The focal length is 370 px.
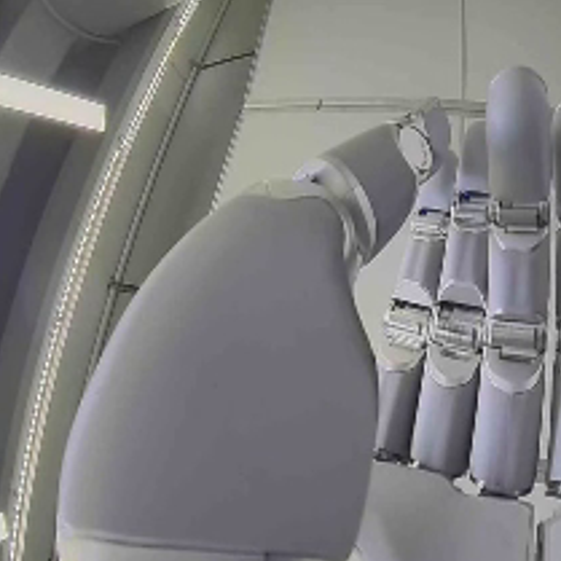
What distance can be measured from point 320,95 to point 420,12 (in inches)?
17.88

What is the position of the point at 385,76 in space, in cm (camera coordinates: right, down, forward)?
(33.9, -55.0, 111.1)

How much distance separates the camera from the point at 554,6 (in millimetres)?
893

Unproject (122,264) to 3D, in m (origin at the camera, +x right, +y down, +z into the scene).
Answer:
(-0.697, -0.050, 1.546)

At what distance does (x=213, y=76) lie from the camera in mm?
1677

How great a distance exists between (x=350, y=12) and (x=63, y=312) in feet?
4.760

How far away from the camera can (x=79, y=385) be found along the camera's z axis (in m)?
1.403

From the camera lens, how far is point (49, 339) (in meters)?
1.269

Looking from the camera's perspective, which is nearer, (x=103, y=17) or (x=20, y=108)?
(x=20, y=108)

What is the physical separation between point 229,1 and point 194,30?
282 mm

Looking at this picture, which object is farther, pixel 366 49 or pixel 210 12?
pixel 210 12

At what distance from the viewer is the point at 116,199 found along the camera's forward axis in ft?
4.927

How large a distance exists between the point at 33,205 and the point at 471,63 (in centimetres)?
186.2

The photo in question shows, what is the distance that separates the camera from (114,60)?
5.501ft

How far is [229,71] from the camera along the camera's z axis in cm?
162.8

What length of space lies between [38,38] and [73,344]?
3.896 feet

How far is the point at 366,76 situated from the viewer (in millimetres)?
1142

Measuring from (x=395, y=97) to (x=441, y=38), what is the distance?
0.849 ft

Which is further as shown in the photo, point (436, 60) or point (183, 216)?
point (183, 216)

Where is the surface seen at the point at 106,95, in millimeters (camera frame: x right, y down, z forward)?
(-857, -687, 1583)

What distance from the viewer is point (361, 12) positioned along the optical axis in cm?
123.3
